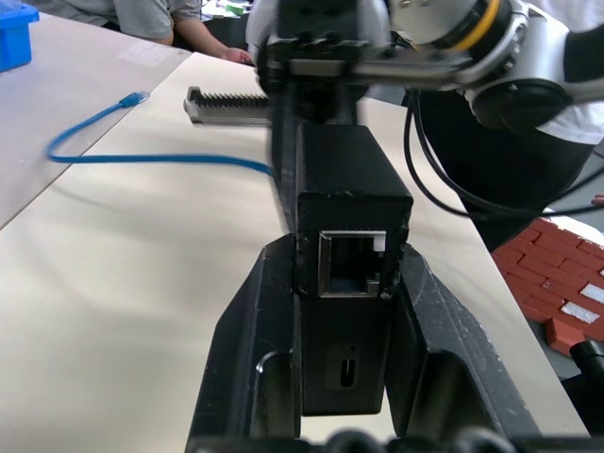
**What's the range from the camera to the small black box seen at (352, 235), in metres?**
0.070

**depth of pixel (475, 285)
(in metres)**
0.320

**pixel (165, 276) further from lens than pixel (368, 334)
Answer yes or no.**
Yes.

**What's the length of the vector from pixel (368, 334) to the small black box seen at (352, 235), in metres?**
0.022

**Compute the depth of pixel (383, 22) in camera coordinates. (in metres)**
0.149

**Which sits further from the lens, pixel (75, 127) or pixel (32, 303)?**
pixel (75, 127)

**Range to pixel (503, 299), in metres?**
0.315

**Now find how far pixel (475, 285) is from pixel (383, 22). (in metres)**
0.247

